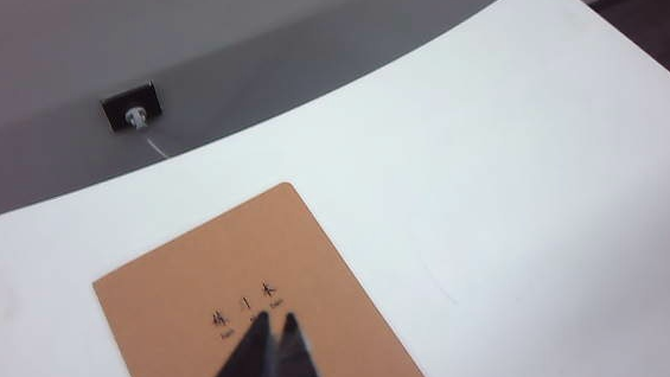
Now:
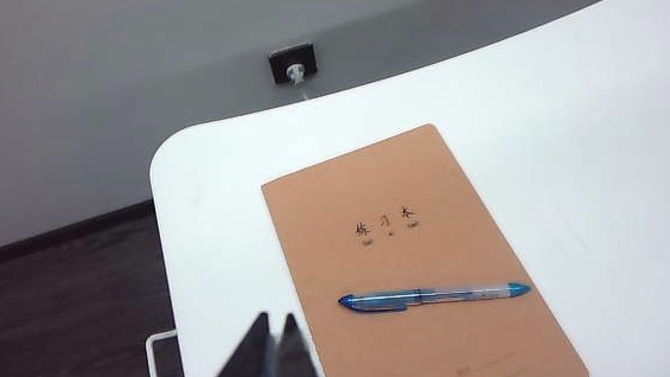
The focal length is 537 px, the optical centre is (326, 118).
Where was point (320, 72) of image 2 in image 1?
[166, 114]
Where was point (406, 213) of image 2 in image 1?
[267, 291]
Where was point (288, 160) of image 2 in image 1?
[125, 245]
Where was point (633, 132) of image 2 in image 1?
[481, 170]
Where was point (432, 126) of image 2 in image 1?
[288, 184]
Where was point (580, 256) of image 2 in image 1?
[447, 311]
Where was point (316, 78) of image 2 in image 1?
[161, 121]
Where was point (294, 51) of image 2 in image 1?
[131, 94]
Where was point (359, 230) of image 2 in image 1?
[216, 320]
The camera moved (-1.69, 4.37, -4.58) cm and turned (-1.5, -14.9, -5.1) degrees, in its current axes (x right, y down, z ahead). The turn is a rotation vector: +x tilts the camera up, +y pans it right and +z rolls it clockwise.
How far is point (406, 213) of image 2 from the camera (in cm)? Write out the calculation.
Match in image 1: (267, 291)
Lens distortion: small
With the camera's turn undone = (267, 291) rotated by (1.5, 14.9, 5.1) degrees = (393, 276)
Parallax in y = 276 - 213 = 63 px
Pixels from centre = 276 - 118 = 158 px
Depth = (focal length × move down - pixels from centre × move ahead) / parallax = (537 × 4.37 - 158 × (-4.58)) / 63 = (2346.69 - (-723.64)) / 63 = 3070.33 / 63 = 48.7 cm
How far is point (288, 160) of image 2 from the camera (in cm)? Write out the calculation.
Match in image 1: (125, 245)
Lens distortion: small
With the camera's turn undone = (125, 245) rotated by (1.5, 14.9, 5.1) degrees = (265, 212)
Parallax in y = 212 - 160 = 52 px
Pixels from centre = 212 - 118 = 94 px
Depth = (focal length × move down - pixels from centre × move ahead) / parallax = (537 × 4.37 - 94 × (-4.58)) / 52 = (2346.69 - (-430.52)) / 52 = 2777.21 / 52 = 53.4 cm
